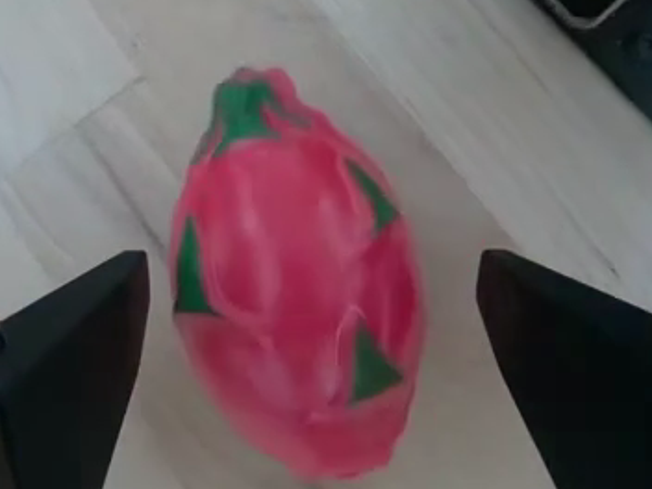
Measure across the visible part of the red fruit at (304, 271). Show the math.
True size ~ 4.1 cm
Endpoints: (173, 282), (413, 263)
Size in pixels = sqrt((413 - 173)**2 + (282 - 263)**2) = 241 px
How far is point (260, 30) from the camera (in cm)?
15.4
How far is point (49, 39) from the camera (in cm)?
15.7
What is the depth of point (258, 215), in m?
0.096
